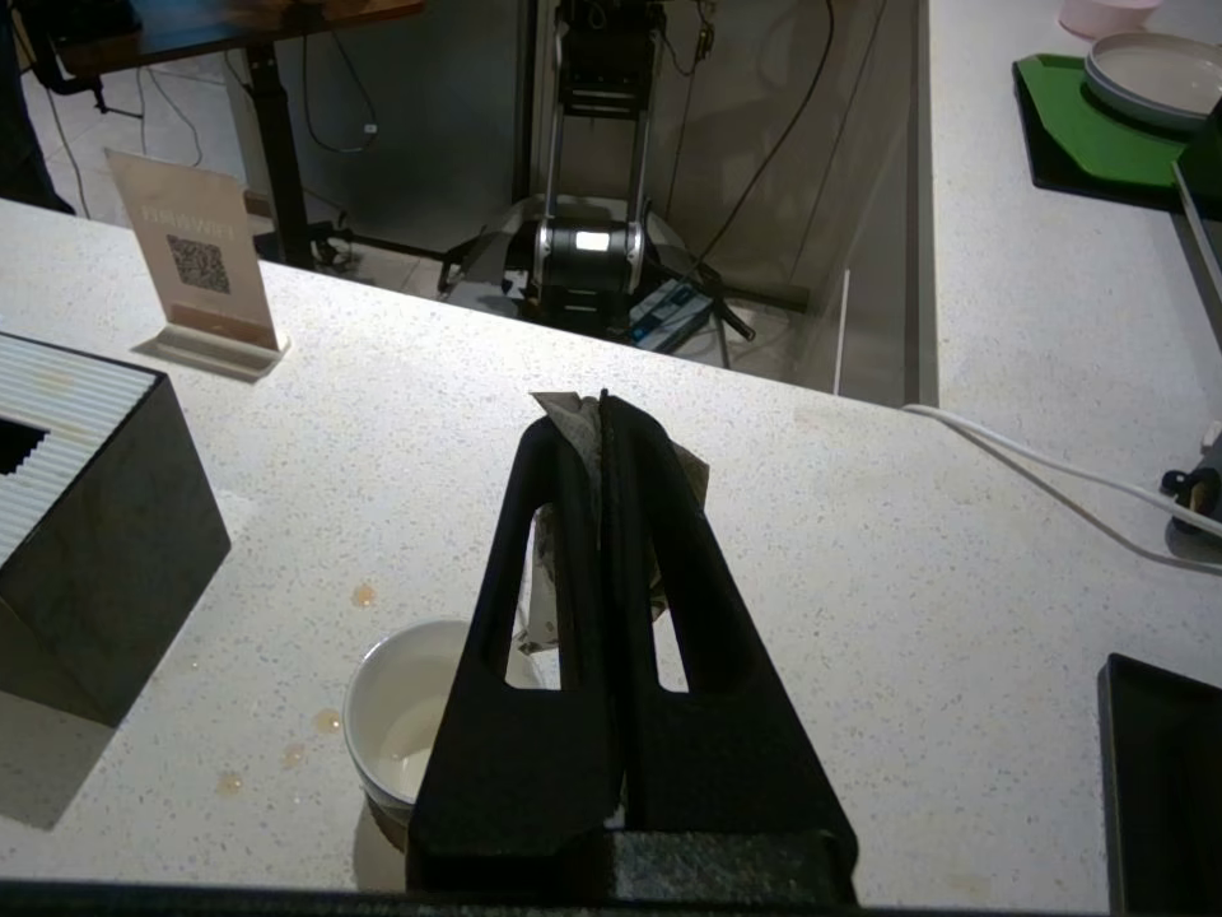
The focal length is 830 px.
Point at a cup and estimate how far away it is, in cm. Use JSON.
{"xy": [400, 683], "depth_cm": 38.3}
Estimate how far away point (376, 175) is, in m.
1.921
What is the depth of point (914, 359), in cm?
73.6
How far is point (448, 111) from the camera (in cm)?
172.7
